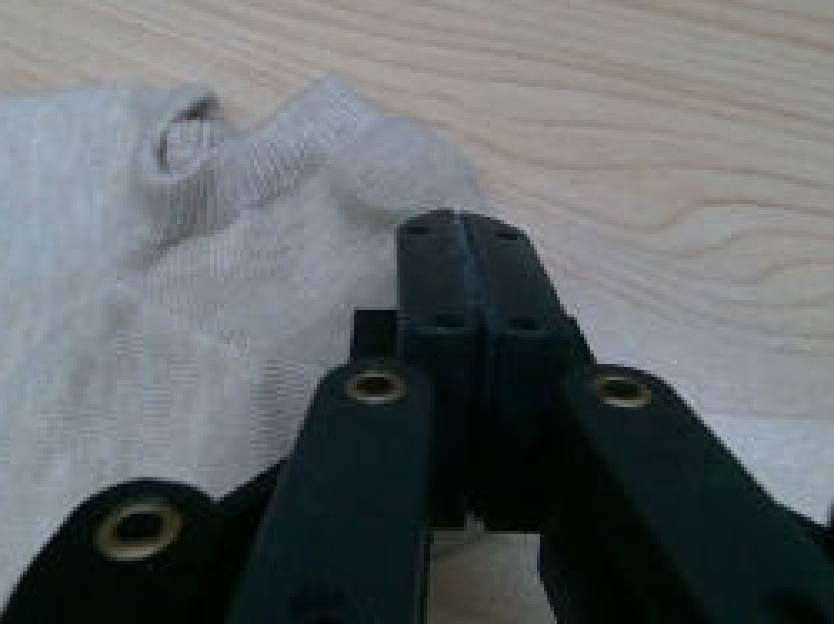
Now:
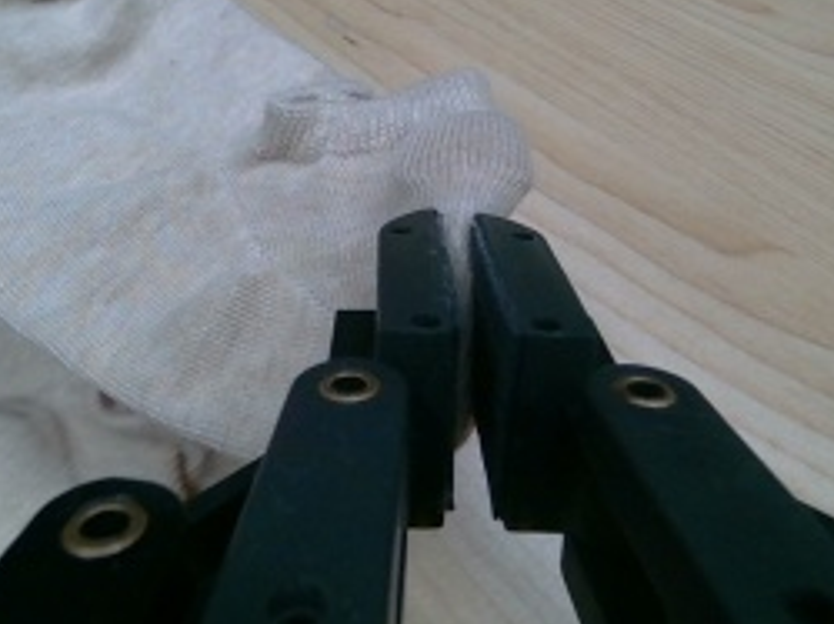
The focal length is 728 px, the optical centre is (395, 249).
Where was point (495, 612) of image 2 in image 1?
out of view
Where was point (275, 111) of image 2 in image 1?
moved
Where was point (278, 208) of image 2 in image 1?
moved
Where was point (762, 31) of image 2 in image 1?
out of view
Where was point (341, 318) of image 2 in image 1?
on the gripper
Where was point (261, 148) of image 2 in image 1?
moved
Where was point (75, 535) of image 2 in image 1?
on the gripper
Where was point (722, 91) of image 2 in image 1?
out of view
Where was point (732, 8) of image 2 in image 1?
out of view
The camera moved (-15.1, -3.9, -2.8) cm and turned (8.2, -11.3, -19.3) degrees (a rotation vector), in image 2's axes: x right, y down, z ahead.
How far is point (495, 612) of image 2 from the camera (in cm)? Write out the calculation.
In image 1: out of view, so can't triangulate
Depth by eye ≈ 13.3 cm
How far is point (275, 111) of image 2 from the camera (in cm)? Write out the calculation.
In image 1: it moved, so can't triangulate
Depth by eye ≈ 12.3 cm
